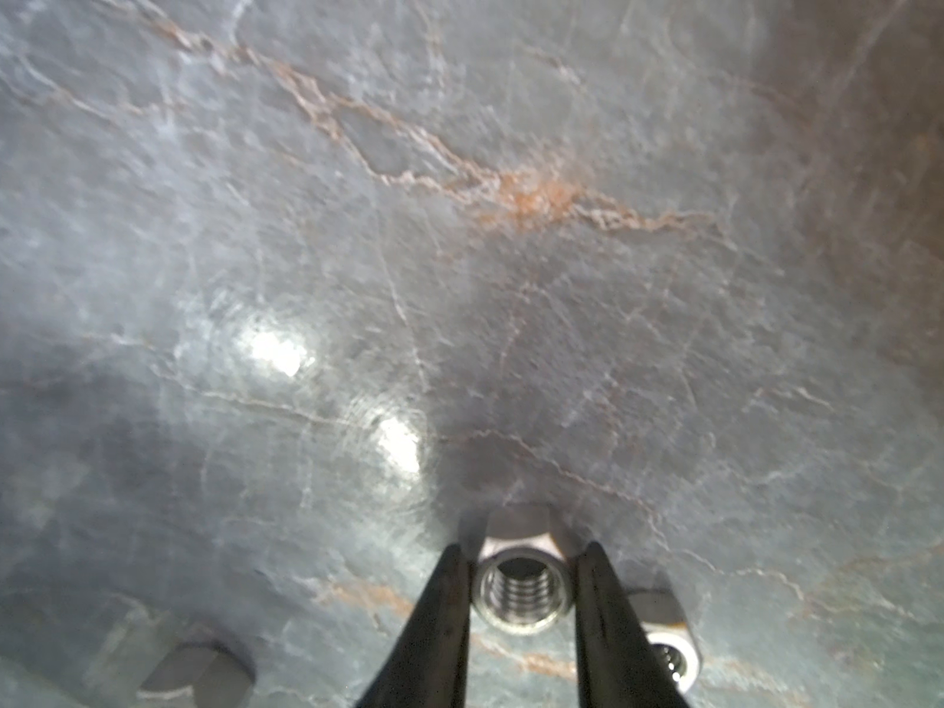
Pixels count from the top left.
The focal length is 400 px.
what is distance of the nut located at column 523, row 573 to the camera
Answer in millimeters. 94
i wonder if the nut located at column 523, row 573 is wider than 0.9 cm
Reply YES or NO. YES
